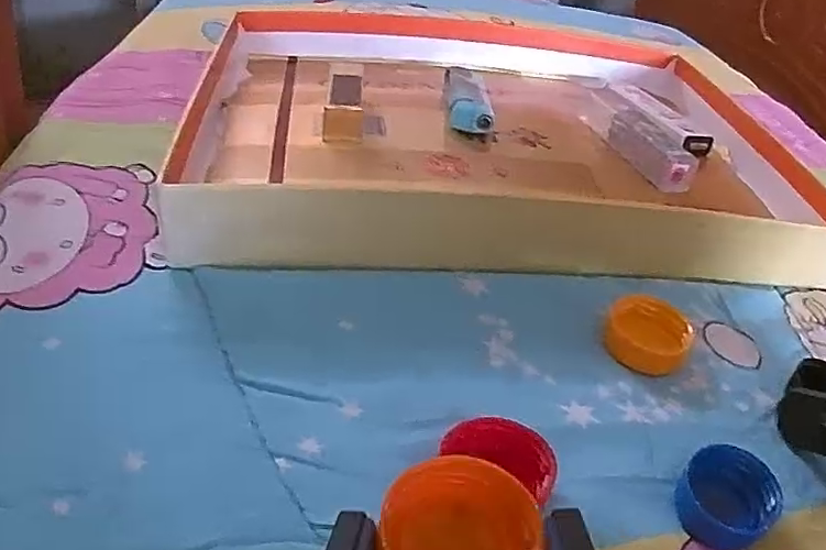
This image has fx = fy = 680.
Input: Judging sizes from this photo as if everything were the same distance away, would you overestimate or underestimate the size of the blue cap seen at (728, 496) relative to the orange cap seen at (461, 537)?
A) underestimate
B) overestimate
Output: A
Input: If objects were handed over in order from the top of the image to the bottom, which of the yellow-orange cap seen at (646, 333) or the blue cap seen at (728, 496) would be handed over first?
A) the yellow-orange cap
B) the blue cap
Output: A
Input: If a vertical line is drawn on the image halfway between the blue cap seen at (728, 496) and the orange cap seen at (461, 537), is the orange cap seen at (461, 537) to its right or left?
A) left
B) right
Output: A
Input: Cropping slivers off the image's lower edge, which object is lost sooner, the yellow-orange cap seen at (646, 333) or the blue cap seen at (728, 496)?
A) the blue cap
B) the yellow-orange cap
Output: A
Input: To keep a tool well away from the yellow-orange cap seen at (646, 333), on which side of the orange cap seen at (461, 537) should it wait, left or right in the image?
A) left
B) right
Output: A
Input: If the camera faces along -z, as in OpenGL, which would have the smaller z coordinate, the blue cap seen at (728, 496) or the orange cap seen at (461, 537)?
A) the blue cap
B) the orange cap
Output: A
